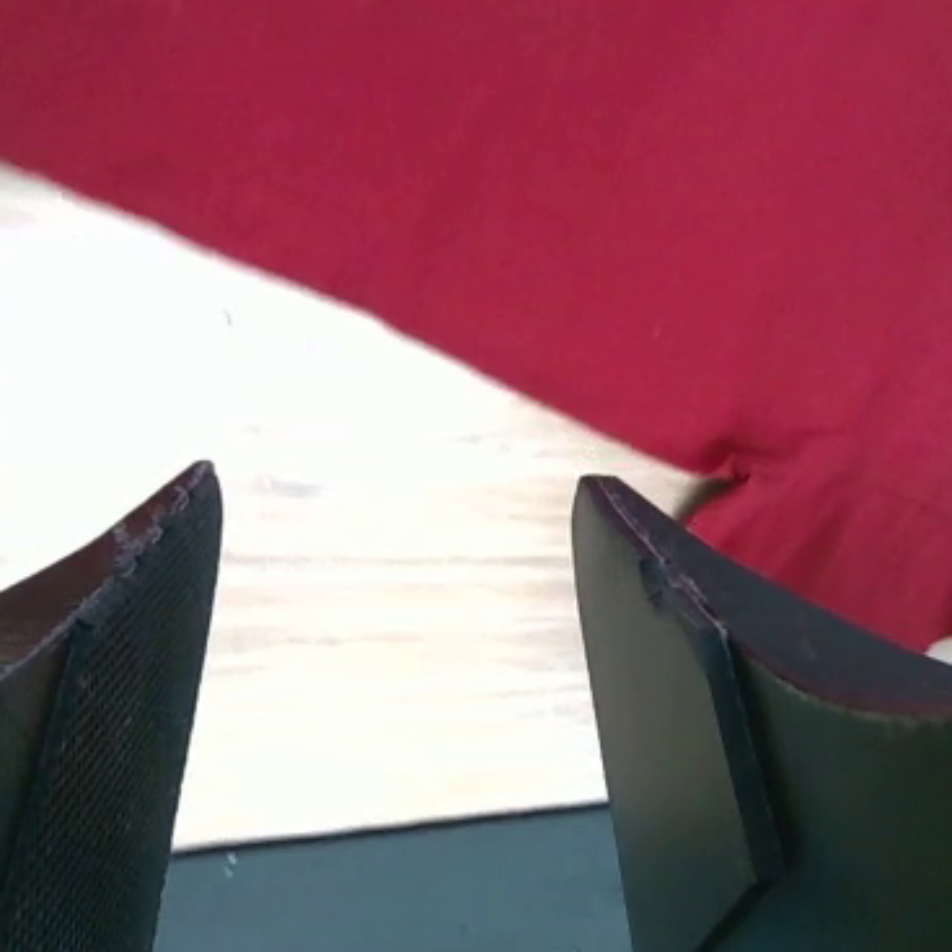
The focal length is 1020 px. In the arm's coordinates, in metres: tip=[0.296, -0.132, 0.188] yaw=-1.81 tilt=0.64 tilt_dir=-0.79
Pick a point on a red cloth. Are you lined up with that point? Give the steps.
Red cloth: pixel (772, 99)
Spot straight below the gripper: (194, 243)
Offset right in the picture ≈ 0.203 m
Offset up in the picture ≈ 0.036 m
Picture right, in the arm's axes = (cos(yaw), sin(yaw)) = (cos(-1.81), sin(-1.81)) = (-0.237, -0.972)
Picture up, in the arm's axes = (-sin(yaw), cos(yaw)) = (0.972, -0.237)
Move = offset right · picture right + offset up · picture up = 0.203 · (-0.237, -0.972) + 0.036 · (0.972, -0.237) = (-0.013, -0.206) m
Target = tip + move = (0.296, -0.132) + (-0.013, -0.206) = (0.283, -0.338) m
Distance to move = √((-0.013)² + (-0.206)²) = 0.206 m
Lined up (within 0.02 m)? 0.206 ≥ 0.02, so no
